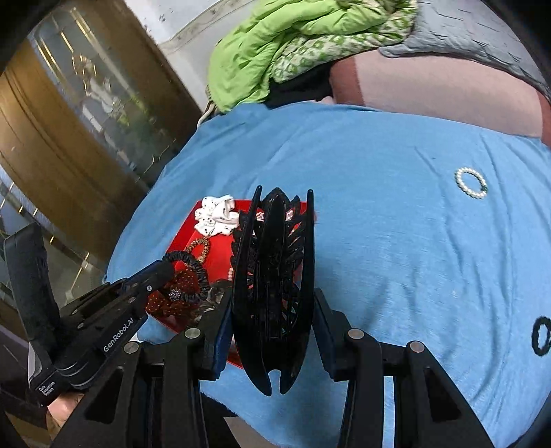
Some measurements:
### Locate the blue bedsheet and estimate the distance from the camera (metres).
(396, 258), 0.233 m

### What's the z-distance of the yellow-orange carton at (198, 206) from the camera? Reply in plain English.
There isn't a yellow-orange carton in this view.

